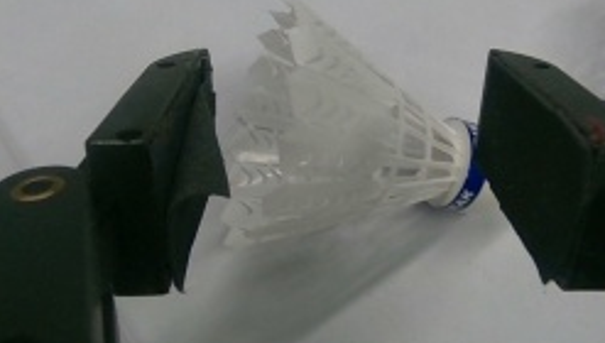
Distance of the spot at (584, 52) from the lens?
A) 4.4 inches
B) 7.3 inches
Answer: B)
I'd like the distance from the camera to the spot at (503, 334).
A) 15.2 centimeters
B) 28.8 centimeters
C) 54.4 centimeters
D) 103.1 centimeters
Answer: A)
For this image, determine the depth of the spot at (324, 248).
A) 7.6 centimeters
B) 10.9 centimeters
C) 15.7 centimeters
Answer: C)
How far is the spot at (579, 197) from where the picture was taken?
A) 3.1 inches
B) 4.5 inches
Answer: A)
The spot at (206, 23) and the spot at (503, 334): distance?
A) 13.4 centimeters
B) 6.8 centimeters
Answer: A)
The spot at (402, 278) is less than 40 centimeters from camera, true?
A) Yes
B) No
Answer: A)
